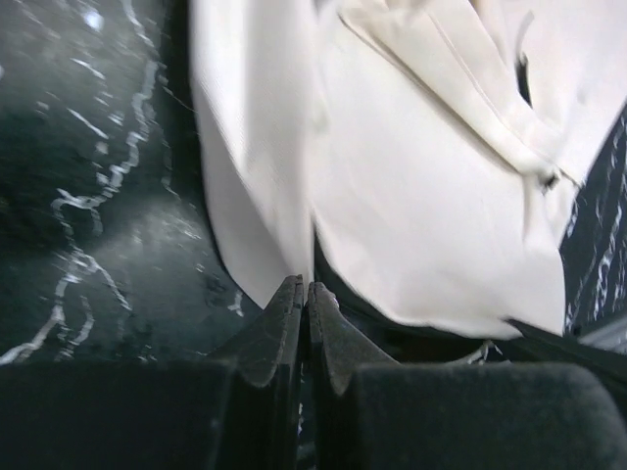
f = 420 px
[request] Compute the depth of the surface at (x=576, y=148) in camera coordinates. (in centimeters) Number only.
[reply] 37.8
[request] What distance separates the surface at (x=99, y=356) from the camera in centimeters? Number only.
[reply] 22.1
[request] In three-dimensional space, how far apart are the surface at (x=99, y=356) and the surface at (x=224, y=295) in centimeters? Number only.
[reply] 7.4
[request] 40 cm — is the surface at (x=74, y=254) closer than that to the camera?
[reply] Yes
[request] Please identify which of the surface at (x=509, y=173) and the surface at (x=224, y=295) is nearest the camera.
[reply] surface at (x=224, y=295)
[request] I'd like the distance from the camera to the surface at (x=204, y=430). (in centimeters) Number only.
[reply] 3.2
